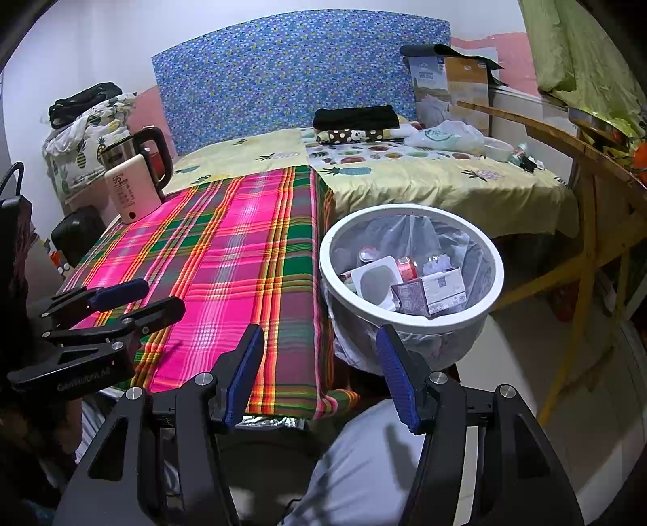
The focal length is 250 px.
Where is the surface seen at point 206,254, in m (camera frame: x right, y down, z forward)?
(-0.163, -0.021, 0.348)

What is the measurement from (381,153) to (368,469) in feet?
3.24

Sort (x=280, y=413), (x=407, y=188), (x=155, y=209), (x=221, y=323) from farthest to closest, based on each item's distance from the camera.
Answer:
(x=407, y=188) > (x=155, y=209) > (x=221, y=323) > (x=280, y=413)

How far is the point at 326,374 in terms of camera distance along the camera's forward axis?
231mm

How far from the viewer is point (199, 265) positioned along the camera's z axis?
1.080ft

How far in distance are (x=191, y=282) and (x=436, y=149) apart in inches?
42.22

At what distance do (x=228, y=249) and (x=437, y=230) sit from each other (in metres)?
0.33

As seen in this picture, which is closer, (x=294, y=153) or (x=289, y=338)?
(x=289, y=338)

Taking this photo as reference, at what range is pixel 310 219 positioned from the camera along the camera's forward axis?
391 millimetres

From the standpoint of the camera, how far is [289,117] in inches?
52.29

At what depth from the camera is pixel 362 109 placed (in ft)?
3.47

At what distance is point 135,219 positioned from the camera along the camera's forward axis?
514 millimetres

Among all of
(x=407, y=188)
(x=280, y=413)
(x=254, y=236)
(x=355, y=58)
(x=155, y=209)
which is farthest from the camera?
(x=355, y=58)

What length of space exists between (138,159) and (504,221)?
1.09m

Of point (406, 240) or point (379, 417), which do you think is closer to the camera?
point (379, 417)

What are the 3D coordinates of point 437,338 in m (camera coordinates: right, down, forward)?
(0.118, 0.068, 0.217)

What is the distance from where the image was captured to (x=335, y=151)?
96.7 cm

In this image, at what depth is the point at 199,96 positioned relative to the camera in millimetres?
1179

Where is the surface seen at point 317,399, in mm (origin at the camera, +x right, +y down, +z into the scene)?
(1, 107, 185)

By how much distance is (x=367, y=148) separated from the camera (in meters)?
0.98

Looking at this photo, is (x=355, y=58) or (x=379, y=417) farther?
(x=355, y=58)

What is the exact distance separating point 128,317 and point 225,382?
9.5cm

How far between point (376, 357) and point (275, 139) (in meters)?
1.33
